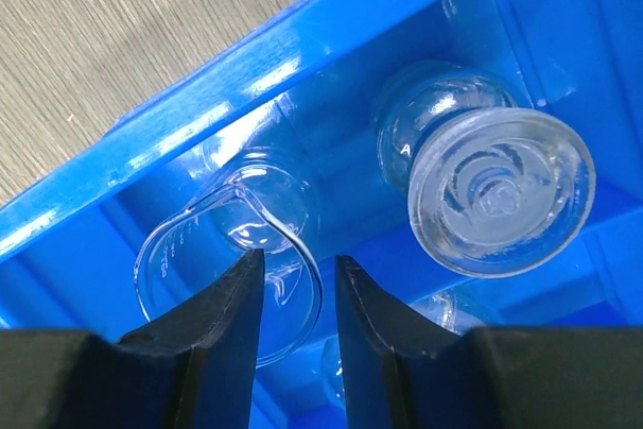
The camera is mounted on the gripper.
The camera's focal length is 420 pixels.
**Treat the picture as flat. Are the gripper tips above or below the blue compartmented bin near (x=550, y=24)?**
below

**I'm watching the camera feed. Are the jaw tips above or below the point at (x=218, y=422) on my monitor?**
above

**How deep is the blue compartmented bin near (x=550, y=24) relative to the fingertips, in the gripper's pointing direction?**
33 mm

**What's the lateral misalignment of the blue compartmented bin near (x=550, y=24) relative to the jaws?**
72 mm to the right

